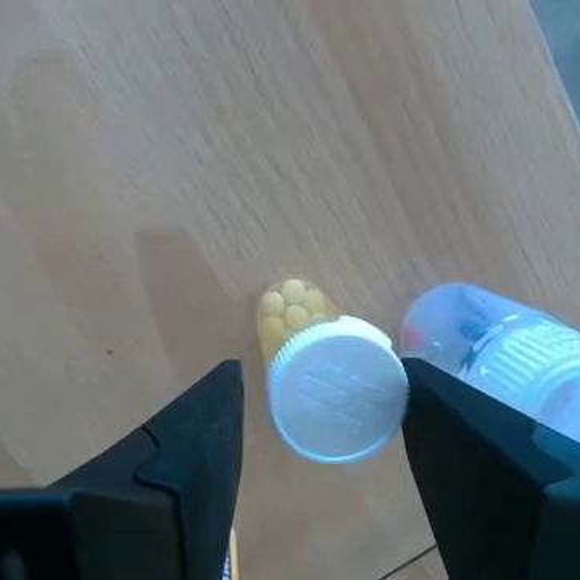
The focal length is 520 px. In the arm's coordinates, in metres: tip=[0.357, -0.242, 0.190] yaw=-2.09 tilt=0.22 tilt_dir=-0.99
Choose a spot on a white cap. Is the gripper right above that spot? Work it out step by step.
White cap: pixel (339, 381)
Spot straight below the gripper: (330, 380)
Error right in the image ≈ -0.001 m
Error up in the image ≈ 0.004 m
Image right, in the arm's axes = (cos(yaw), sin(yaw)) = (cos(-2.09), sin(-2.09)) = (-0.496, -0.868)
Image up, in the arm's axes = (-sin(yaw), cos(yaw)) = (0.868, -0.496)
Move = error right × image right + error up × image up = -0.001 × (-0.496, -0.868) + 0.004 × (0.868, -0.496) = (0.004, -0.001) m
Target = tip + move = (0.357, -0.242) + (0.004, -0.001) = (0.361, -0.243) m
Length of the move = √(0.004² + (-0.001)²) = 0.004 m
Lined up (within 0.02 m)? 0.004 < 0.02, so yes
